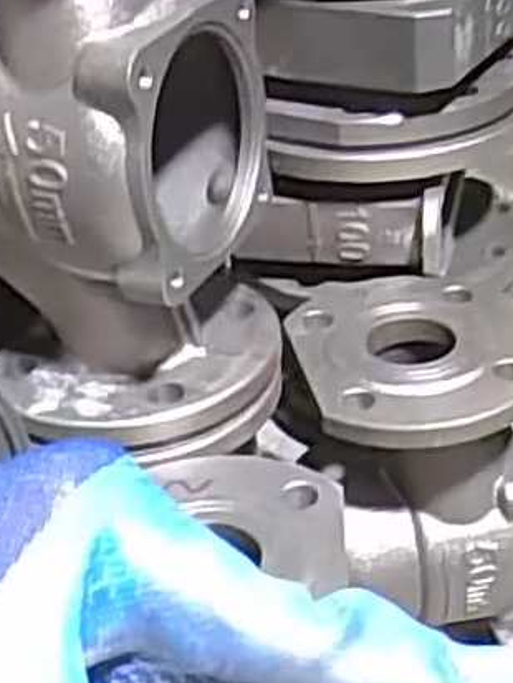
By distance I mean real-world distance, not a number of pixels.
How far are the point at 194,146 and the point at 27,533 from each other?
17.71 inches

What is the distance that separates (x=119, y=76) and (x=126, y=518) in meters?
0.324

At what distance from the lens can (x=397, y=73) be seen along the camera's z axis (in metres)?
0.661

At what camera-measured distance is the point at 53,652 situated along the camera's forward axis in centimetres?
18.1

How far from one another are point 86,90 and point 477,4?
0.268 meters

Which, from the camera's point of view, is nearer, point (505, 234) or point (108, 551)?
point (108, 551)

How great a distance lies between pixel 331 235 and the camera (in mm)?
726

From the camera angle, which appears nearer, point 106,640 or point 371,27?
point 106,640

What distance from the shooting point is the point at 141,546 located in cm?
20.1

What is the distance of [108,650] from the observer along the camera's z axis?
20.0cm

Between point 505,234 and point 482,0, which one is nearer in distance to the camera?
point 482,0

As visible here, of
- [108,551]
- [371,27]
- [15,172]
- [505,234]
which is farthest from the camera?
[505,234]

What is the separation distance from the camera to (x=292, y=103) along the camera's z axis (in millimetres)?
693

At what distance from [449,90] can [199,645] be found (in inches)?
20.18

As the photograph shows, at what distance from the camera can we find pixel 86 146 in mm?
509

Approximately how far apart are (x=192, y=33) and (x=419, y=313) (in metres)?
0.224

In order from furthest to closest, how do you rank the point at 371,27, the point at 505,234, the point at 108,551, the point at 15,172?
1. the point at 505,234
2. the point at 371,27
3. the point at 15,172
4. the point at 108,551

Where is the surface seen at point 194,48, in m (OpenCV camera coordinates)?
(-0.028, -0.135, 0.549)

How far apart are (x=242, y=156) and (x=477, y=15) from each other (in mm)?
178

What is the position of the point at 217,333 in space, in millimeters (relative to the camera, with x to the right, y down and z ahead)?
(-21, -4, 643)

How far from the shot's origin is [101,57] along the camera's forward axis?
501mm

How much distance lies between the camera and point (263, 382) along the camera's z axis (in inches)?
24.38

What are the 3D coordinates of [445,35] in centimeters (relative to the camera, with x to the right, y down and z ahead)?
(10.7, -17.1, 65.3)
